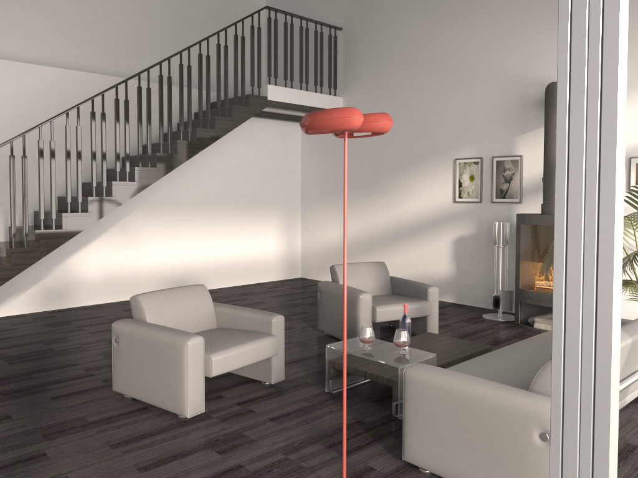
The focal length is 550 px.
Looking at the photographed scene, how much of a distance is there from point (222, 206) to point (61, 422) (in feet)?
17.2

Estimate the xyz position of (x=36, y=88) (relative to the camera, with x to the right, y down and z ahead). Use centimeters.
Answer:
(-341, -156, 666)

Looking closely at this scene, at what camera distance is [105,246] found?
23.9 ft

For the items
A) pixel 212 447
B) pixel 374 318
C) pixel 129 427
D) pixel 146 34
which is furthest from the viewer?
pixel 146 34

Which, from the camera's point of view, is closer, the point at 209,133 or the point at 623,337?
the point at 623,337

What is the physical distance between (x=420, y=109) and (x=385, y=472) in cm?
572

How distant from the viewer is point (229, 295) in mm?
7859

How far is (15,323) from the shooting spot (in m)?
6.12

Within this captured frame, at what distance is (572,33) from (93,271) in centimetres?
690

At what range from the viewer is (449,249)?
7420 millimetres

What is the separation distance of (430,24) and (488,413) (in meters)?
6.19

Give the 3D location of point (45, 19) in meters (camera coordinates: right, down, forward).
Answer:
(-3.78, -2.74, 7.63)

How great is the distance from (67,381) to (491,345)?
12.3ft

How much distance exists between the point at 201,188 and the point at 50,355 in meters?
3.77

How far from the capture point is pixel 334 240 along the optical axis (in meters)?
9.03

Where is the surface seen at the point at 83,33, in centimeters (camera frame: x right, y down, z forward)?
(-340, -266, 799)

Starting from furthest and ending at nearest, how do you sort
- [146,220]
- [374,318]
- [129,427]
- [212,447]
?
[146,220], [374,318], [129,427], [212,447]

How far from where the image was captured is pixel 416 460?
2.84 metres

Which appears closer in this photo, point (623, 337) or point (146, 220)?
point (623, 337)

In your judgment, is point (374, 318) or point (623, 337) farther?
point (374, 318)

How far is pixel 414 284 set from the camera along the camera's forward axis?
5.62 meters

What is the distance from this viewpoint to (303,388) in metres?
4.10

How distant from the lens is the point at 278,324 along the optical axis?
13.5 ft
